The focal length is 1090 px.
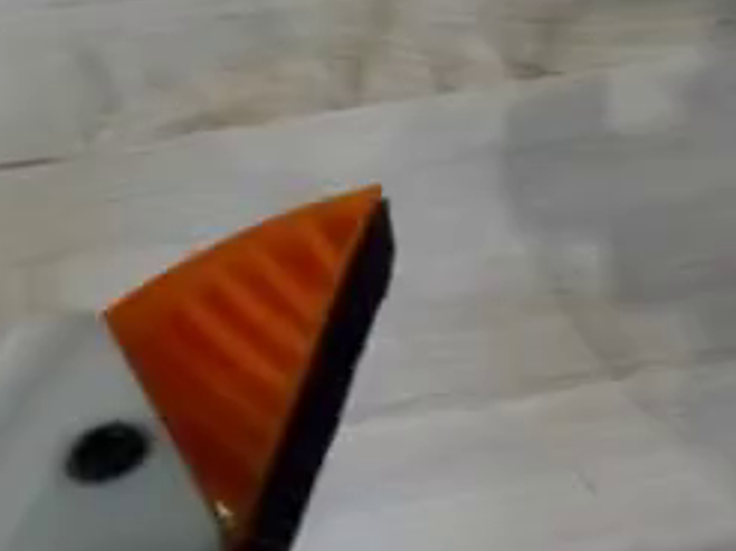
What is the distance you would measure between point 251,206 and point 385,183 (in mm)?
60

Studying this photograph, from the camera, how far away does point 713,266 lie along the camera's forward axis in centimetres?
46.1

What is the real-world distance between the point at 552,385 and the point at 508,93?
130mm

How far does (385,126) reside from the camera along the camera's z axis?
18.91 inches

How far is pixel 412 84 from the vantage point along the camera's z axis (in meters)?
0.475

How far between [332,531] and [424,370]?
0.278 feet

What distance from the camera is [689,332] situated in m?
0.467

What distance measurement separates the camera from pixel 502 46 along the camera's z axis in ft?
1.526

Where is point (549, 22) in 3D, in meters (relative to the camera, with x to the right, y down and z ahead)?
(0.077, -0.109, 0.460)

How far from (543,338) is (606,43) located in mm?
133

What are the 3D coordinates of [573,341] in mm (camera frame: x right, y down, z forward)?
(90, 29, 478)

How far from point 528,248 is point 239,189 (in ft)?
0.424

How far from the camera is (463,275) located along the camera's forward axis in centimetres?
48.3

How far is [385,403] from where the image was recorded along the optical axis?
499 mm

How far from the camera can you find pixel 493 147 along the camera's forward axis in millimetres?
472

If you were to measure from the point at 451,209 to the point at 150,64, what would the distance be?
14.5 cm

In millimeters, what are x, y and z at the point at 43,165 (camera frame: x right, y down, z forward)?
(-139, -50, 513)

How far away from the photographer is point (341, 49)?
479 millimetres
